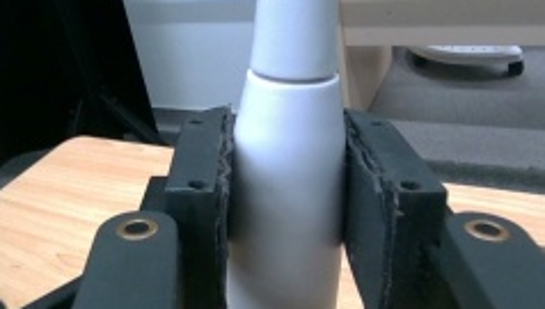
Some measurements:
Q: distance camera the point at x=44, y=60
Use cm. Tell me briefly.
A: Looks like 130 cm.
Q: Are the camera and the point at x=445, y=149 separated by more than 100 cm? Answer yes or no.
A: yes
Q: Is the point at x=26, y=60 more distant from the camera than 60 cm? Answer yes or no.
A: yes
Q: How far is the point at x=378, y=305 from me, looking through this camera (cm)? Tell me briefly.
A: About 8 cm from the camera.
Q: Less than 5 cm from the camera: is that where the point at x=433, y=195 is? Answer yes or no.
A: no
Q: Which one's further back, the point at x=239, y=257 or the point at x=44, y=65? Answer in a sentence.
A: My answer is the point at x=44, y=65.
